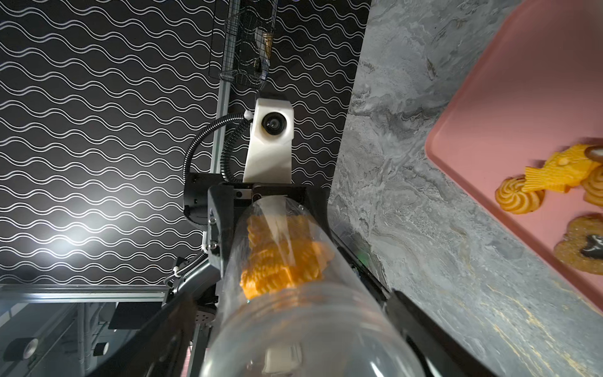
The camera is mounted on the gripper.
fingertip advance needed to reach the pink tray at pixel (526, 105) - 20.8 centimetres
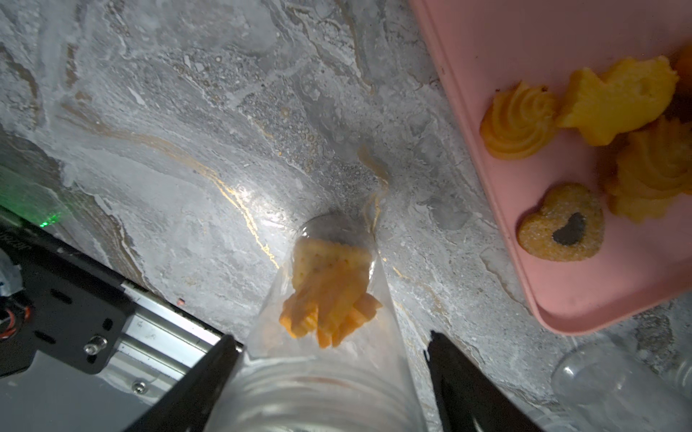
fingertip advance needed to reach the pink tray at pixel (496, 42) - 9.6 centimetres
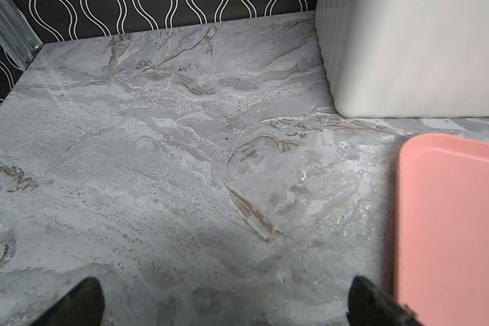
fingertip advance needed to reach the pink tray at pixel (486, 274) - 4.2 centimetres
